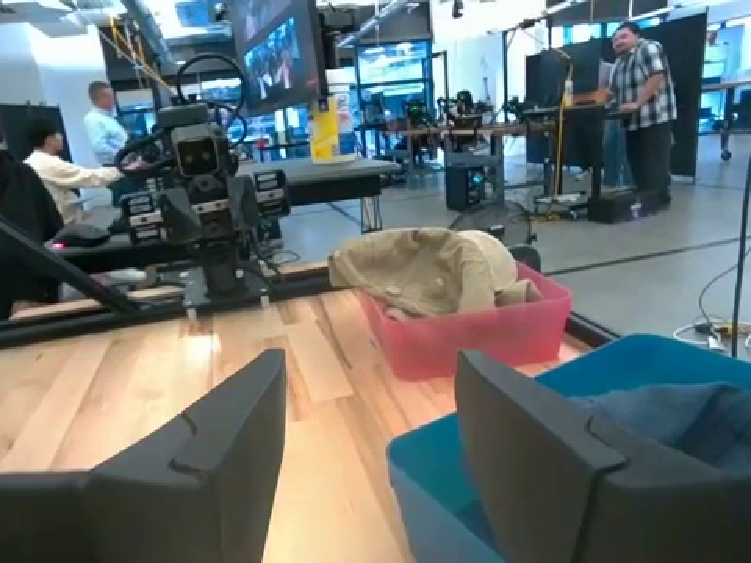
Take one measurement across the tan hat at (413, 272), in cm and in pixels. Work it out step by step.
Real size ≈ 17.1 cm
Opposite edges: (329, 272), (490, 272)
Apparent size = 490 − 329 = 161 px
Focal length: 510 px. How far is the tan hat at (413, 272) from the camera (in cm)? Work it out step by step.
Distance = focal length × real size ÷ apparent size = 510 × 17.1 ÷ 161 = 54.2 cm
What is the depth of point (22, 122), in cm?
385.1
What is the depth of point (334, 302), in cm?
72.6
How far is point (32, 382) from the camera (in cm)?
58.6
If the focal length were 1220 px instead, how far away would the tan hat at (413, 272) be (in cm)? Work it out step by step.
Distance = focal length × real size ÷ apparent size = 1220 × 17.1 ÷ 161 = 129.6 cm
